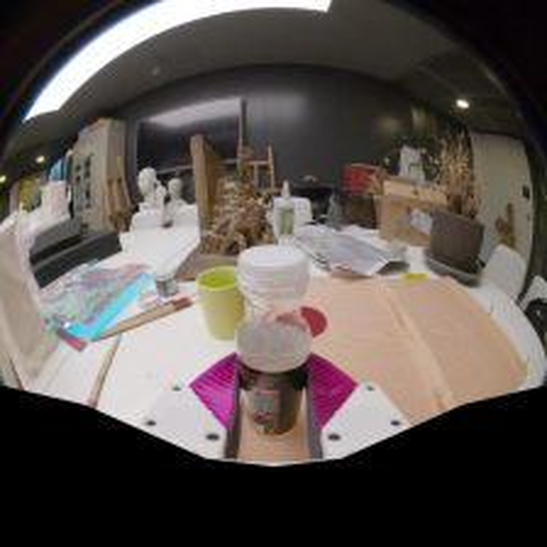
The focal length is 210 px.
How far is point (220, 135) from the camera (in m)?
2.03
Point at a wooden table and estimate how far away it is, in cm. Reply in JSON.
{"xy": [404, 330], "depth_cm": 32.4}
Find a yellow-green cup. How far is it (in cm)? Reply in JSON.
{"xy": [223, 301], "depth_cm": 29.9}
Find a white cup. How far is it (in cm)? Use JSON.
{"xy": [164, 279], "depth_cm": 43.2}
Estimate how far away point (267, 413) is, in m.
0.13
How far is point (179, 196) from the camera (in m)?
2.27
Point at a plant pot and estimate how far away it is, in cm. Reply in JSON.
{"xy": [455, 240], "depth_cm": 46.2}
